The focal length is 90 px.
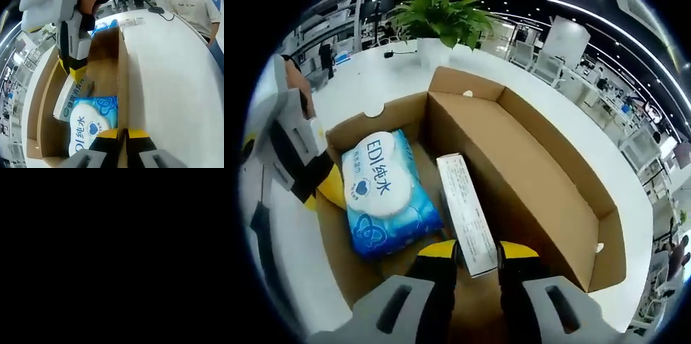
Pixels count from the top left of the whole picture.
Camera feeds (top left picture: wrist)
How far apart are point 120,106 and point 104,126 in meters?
0.035

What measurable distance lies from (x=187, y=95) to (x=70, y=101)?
23.8 cm

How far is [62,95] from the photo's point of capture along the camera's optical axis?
163 millimetres

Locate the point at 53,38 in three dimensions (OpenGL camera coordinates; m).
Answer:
(-2.216, 1.735, -2.489)

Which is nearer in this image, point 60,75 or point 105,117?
point 105,117

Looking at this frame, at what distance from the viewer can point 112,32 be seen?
0.595 feet

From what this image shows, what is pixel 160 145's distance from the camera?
113 millimetres

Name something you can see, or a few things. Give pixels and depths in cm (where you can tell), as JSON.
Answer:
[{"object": "brown shoe box", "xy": [121, 67]}, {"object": "pale shirt", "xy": [192, 6]}, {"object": "long white carton", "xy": [71, 97], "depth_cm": 16.4}]

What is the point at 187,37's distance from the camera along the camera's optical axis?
196 mm

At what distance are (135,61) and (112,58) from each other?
7.2 centimetres

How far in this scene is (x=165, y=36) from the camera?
22.6 centimetres

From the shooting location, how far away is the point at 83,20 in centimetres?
8.8

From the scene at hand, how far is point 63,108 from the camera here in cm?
15.0

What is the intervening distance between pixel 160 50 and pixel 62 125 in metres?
0.314

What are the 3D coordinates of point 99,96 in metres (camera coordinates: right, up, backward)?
(-0.029, -0.029, -0.205)

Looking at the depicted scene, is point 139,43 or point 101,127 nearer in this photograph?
point 101,127

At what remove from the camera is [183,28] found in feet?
0.726

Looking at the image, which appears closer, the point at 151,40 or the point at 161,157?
the point at 161,157
